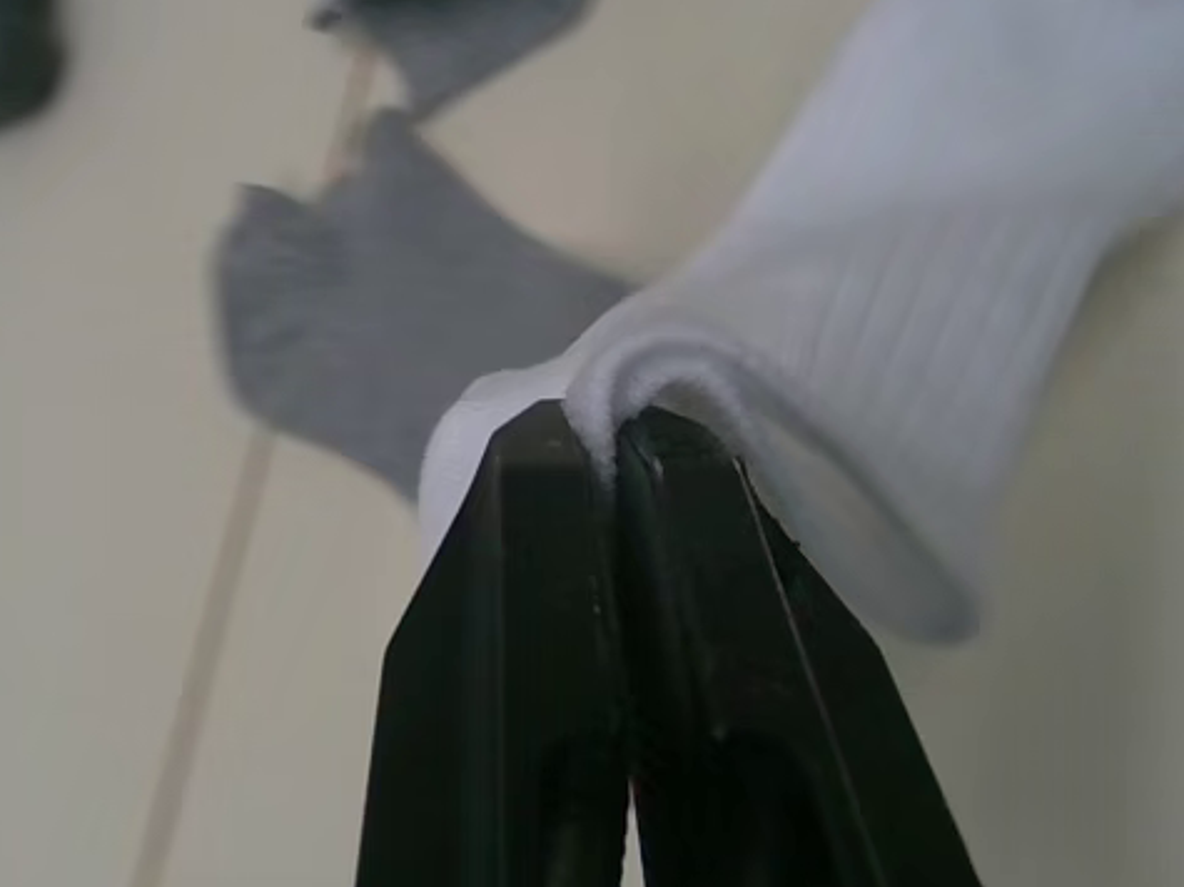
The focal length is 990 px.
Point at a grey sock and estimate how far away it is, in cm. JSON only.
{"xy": [377, 297], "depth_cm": 28.2}
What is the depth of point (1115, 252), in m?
0.171
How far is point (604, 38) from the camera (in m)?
0.262
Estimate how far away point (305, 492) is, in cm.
28.9
